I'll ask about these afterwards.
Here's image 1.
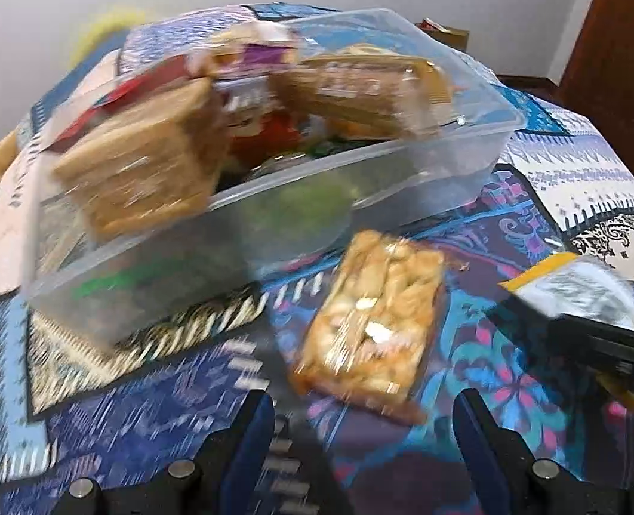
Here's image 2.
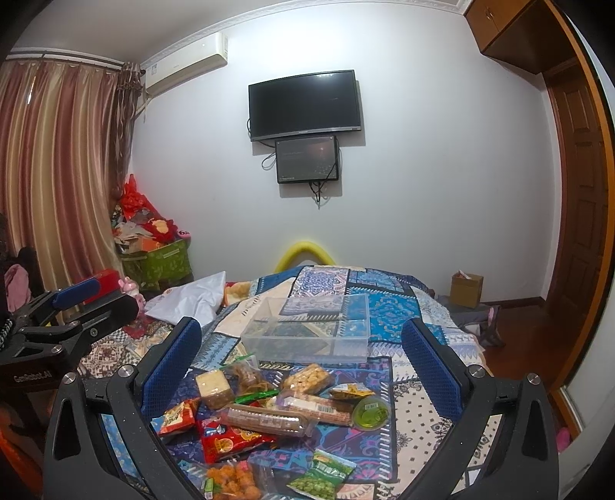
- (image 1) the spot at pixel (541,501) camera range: 5.4 cm
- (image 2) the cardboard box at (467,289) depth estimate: 114.5 cm
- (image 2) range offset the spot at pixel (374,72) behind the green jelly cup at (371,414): 89.2 cm
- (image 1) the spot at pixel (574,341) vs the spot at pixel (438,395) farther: the spot at pixel (438,395)
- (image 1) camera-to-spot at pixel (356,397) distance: 13.6 cm
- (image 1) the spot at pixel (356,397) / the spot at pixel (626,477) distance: 14.3 cm
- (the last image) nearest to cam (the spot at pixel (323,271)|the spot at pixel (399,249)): the spot at pixel (323,271)
